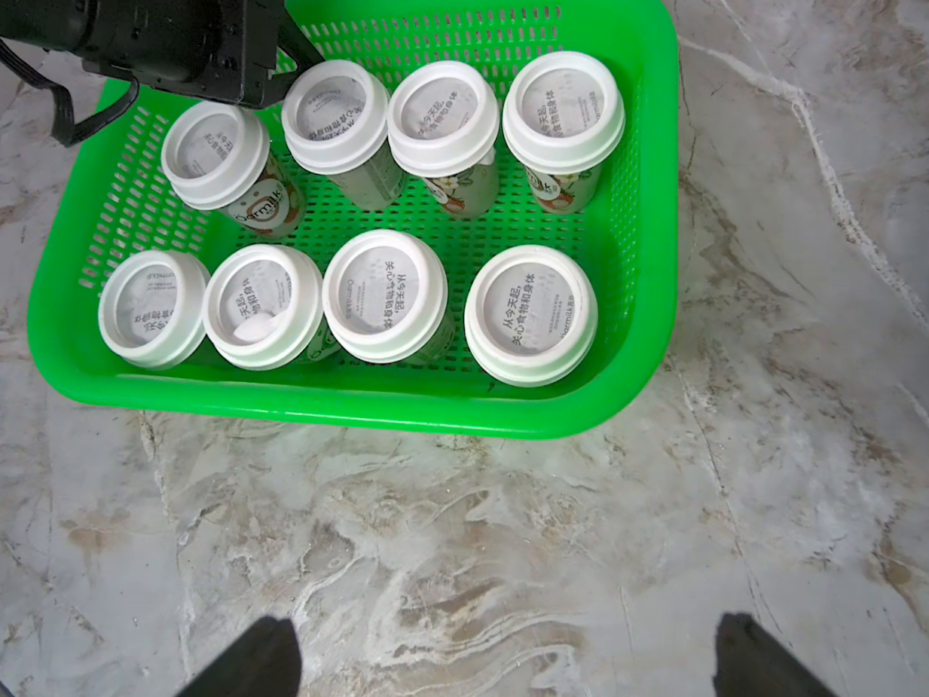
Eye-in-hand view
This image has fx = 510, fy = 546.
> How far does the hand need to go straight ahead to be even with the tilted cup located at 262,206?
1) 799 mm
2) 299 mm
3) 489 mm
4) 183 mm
2
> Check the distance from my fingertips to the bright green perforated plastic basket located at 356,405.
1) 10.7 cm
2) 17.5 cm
2
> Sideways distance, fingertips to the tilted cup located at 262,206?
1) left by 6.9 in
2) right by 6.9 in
1
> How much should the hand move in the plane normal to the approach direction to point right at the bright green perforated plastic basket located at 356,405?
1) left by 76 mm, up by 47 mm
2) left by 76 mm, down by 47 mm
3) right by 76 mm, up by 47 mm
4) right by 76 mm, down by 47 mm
2
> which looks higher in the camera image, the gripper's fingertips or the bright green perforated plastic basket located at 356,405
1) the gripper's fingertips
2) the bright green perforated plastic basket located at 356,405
2
